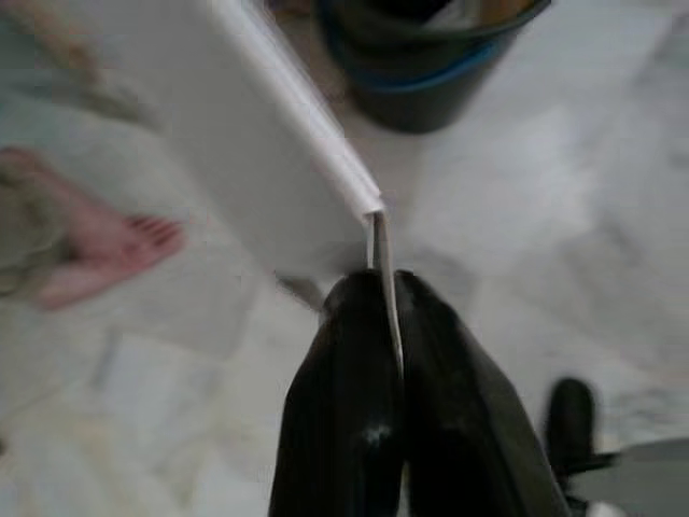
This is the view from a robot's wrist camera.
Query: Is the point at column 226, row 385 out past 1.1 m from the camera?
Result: no
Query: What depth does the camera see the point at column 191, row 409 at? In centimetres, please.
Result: 65.7 cm
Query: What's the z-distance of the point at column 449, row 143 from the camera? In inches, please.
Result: 29.1 in
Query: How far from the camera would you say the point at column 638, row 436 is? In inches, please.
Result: 24.6 in
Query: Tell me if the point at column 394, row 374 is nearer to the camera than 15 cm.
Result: yes
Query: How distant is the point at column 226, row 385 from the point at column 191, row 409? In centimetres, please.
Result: 7.3 cm
